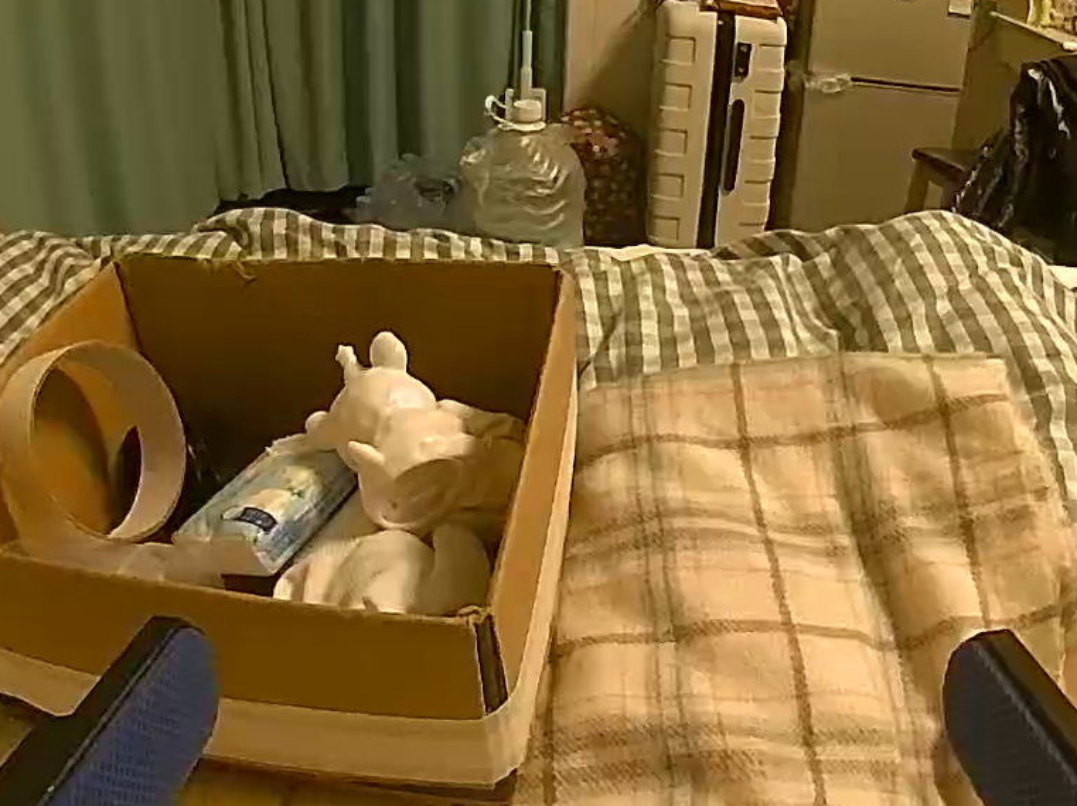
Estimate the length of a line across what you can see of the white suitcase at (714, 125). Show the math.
Physical size ≈ 29.8 cm
Edges: (652, 121), (779, 131)
Size in the image = sqrt((779 - 652)^2 + (131 - 121)^2) = 127 px
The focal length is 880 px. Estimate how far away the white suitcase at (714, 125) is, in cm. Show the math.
Distance from the camera = focal length * physical size / size in the image = 880 * 29.8 / 127 = 206.5 cm
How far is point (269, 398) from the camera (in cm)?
40.0
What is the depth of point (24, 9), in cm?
120.0
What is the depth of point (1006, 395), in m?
0.39
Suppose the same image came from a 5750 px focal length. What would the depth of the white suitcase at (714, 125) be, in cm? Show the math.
Distance from the camera = focal length * physical size / size in the image = 5750 * 29.8 / 127 = 1349.2 cm
